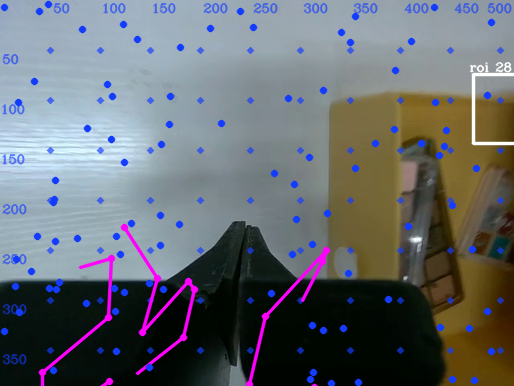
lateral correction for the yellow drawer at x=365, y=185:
right
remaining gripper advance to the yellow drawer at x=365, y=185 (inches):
1.0
